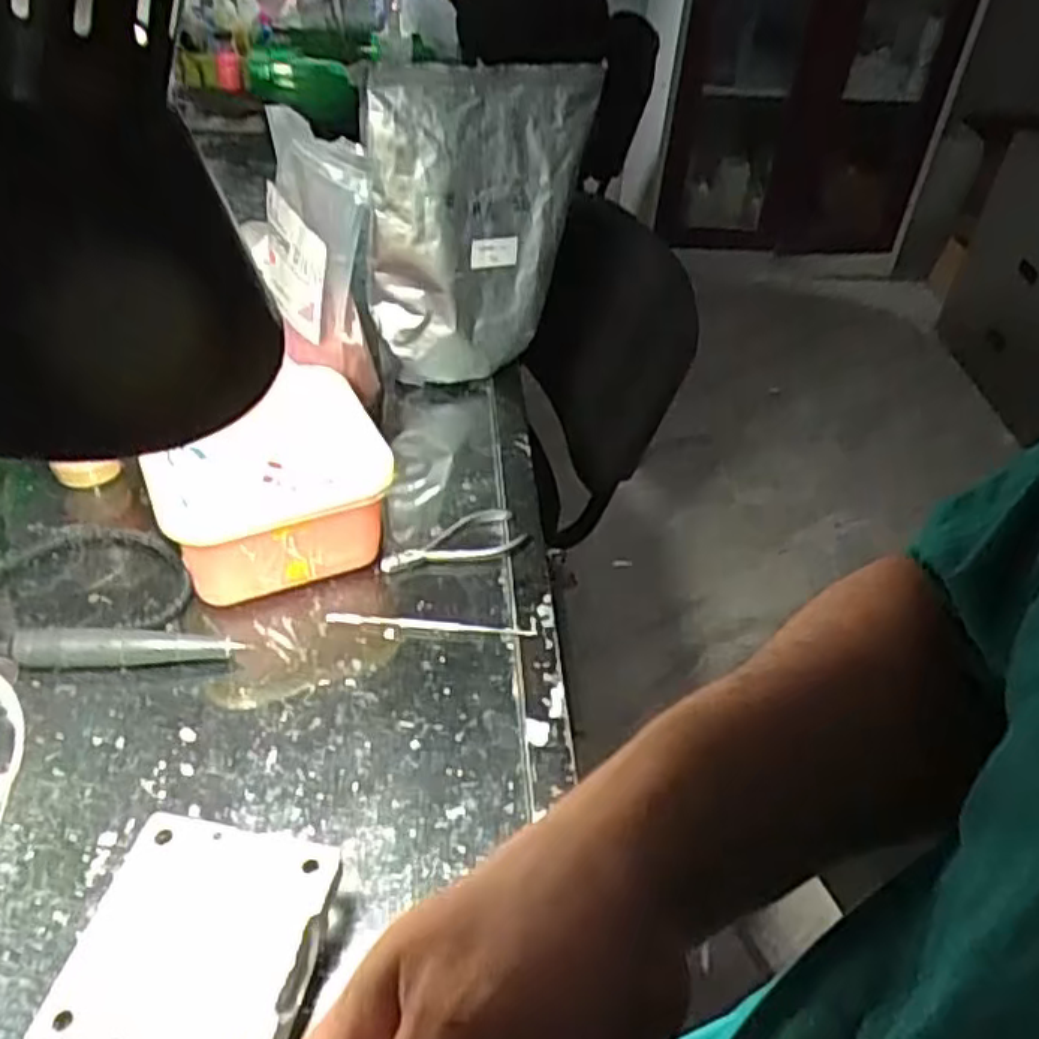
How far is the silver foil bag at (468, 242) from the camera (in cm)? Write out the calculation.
Edge pixels: (483, 64), (483, 379)
Actual span across the view ≈ 30.1 cm
Span in pixels = 379 - 64 = 315 px
Focal length ≈ 910 px
Distance from the camera = focal length × actual span / span in pixels = 910 × 30.1 / 315 = 87.0 cm
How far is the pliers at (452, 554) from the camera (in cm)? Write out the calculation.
Edge pixels: (381, 572), (526, 534)
Actual span across the view ≈ 12.6 cm
Span in pixels = √((526 - 381)² + (572 - 534)²) = 150 px
Distance from the camera = focal length × actual span / span in pixels = 910 × 12.6 / 150 = 76.4 cm
